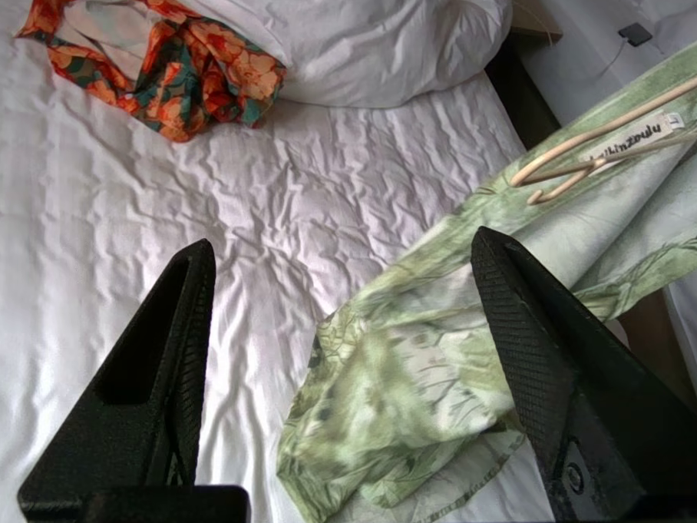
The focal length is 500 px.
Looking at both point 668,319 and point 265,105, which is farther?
point 668,319

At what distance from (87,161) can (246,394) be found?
0.43 metres

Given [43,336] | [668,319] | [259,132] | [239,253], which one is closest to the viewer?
[43,336]

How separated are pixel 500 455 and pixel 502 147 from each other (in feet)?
2.20

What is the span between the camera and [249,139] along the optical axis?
0.88m

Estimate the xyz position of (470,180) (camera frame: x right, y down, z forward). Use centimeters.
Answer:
(23.5, -16.0, 101.2)

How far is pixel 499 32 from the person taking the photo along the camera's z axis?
1186 millimetres

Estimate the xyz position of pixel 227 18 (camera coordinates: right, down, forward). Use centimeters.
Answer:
(-21.6, -42.8, 86.3)

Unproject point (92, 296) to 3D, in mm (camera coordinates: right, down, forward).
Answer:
(-337, 46, 616)

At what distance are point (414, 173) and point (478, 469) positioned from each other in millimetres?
537

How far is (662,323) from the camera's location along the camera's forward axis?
1338mm

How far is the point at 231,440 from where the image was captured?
585 millimetres

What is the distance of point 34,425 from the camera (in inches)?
20.16

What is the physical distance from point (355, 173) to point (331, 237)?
0.16 meters

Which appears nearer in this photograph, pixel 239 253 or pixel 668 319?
pixel 239 253

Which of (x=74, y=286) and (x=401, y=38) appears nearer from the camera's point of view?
(x=74, y=286)

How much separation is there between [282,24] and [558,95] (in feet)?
3.97

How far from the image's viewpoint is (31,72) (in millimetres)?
777

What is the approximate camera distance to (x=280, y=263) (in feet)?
2.47

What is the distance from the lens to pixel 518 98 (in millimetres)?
1916

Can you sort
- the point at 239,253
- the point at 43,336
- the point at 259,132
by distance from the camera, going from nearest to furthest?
the point at 43,336, the point at 239,253, the point at 259,132

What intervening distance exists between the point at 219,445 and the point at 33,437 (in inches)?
8.09

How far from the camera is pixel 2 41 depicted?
792 millimetres
